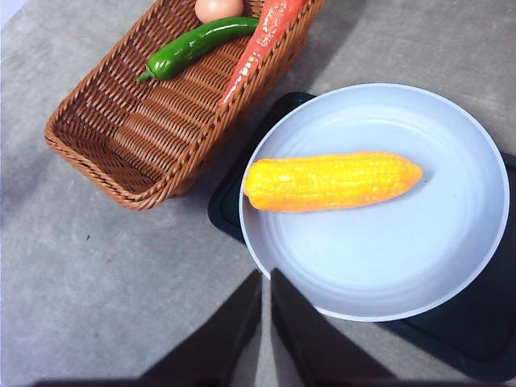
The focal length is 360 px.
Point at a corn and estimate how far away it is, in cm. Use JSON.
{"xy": [298, 185], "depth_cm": 27.9}
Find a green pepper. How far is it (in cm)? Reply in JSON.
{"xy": [167, 62], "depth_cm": 39.6}
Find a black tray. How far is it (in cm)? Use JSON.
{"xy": [468, 332], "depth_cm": 24.5}
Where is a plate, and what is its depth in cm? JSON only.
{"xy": [385, 261], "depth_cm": 27.8}
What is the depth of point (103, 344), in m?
0.32
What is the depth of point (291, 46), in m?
0.34
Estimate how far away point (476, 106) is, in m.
0.32
